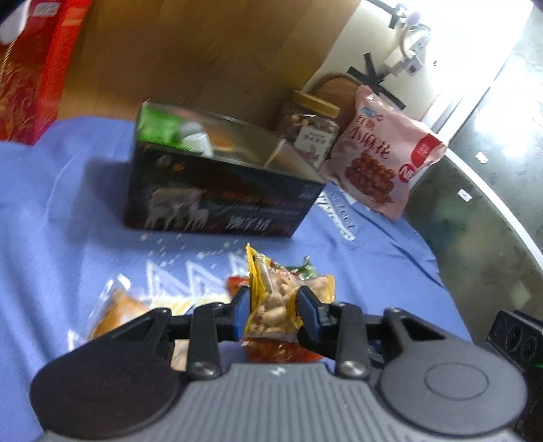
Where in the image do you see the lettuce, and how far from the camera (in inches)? I don't see any lettuce in this image.
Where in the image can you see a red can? I can't see the red can here.
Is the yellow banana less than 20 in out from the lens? I don't see any yellow banana in this image.
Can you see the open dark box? Yes.
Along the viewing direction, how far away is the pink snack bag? Approximately 18.2 in.
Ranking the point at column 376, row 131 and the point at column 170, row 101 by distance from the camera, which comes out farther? The point at column 376, row 131.
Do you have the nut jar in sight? Yes.
